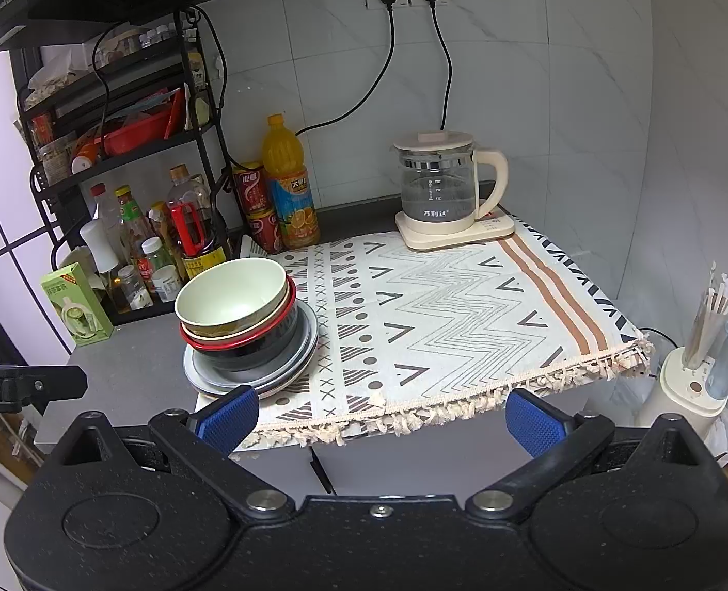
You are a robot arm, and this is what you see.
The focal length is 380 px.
**Question:** Find the distance between point 149,299 and the camera.
(A) 42.0 cm (B) 71.2 cm
**Answer:** (B) 71.2 cm

**Question:** Figure out whether point 574,209 or point 205,293 is nearer the camera.
(A) point 205,293 (B) point 574,209
**Answer:** (A) point 205,293

**Question:** Depth to point 129,374, please.
(A) 29.4 cm (B) 57.5 cm (C) 15.0 cm (D) 7.7 cm
**Answer:** (B) 57.5 cm

